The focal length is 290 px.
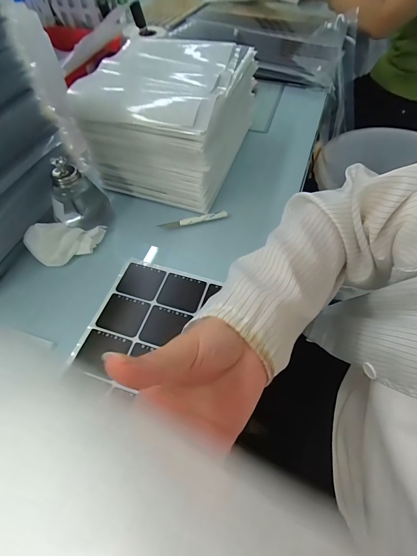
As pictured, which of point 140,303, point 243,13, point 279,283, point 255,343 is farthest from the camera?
point 243,13

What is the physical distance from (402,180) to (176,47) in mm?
473

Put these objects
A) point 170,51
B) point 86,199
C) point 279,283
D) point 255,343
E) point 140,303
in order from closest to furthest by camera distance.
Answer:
1. point 255,343
2. point 279,283
3. point 140,303
4. point 86,199
5. point 170,51

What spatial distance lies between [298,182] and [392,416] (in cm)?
81.8

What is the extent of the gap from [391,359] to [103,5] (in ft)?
2.98

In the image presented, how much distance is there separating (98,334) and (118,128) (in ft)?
0.92

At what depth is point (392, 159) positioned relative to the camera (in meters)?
0.98

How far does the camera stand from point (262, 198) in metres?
1.01

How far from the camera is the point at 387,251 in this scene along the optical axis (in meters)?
0.28

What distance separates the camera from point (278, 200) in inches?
39.42

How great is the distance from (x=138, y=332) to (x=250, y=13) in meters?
1.31

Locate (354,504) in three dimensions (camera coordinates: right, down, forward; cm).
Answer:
(14.9, 23.2, 29.5)

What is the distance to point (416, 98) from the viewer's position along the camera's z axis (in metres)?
0.90

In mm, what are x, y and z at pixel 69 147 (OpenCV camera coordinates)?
(-234, -219, 487)

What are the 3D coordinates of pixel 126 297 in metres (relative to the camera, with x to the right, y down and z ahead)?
(-0.109, 0.025, 0.382)

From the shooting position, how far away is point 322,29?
65.6cm

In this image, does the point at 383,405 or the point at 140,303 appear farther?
the point at 140,303

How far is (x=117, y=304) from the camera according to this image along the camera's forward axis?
1.237 ft

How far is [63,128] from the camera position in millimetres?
444

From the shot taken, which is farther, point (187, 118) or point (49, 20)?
point (49, 20)

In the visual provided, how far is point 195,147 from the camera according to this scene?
0.37m

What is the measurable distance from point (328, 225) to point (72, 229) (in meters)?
0.34

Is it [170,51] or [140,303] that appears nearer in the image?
[140,303]
